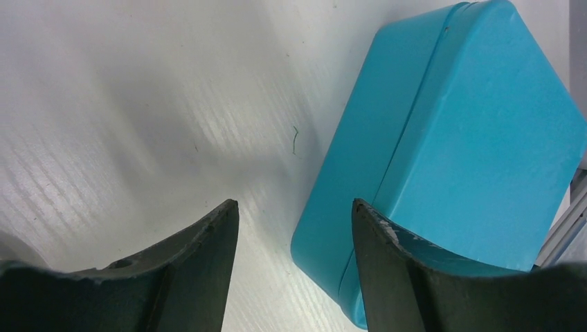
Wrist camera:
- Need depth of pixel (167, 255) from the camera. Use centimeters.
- About 8.0 centimetres
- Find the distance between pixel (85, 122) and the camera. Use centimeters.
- About 12.6 centimetres
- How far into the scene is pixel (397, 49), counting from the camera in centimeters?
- About 17.2 centimetres
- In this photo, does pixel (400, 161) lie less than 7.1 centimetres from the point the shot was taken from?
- No
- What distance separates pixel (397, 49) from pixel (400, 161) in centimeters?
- About 7.1 centimetres
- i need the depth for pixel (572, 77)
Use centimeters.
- About 36.0 centimetres
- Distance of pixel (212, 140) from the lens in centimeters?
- About 15.5 centimetres
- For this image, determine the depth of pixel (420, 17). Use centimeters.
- About 16.8 centimetres
